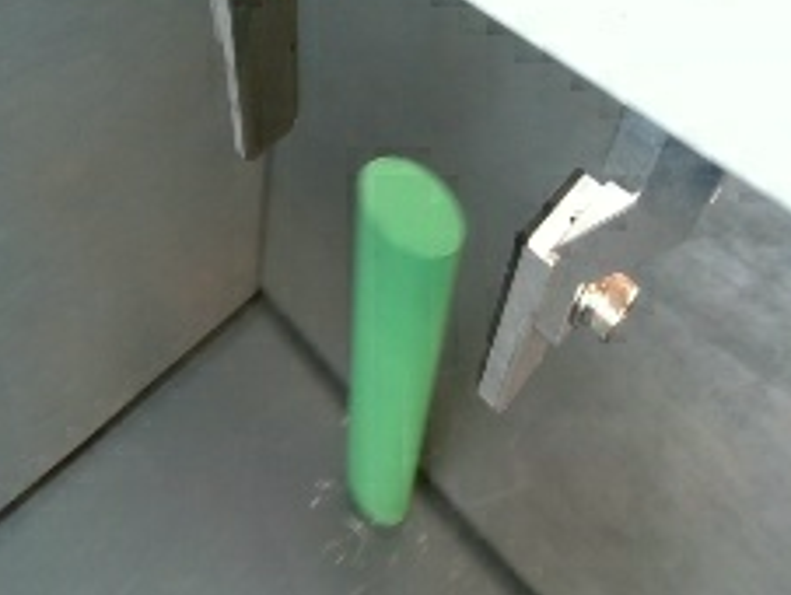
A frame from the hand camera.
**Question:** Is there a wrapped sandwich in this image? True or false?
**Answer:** false

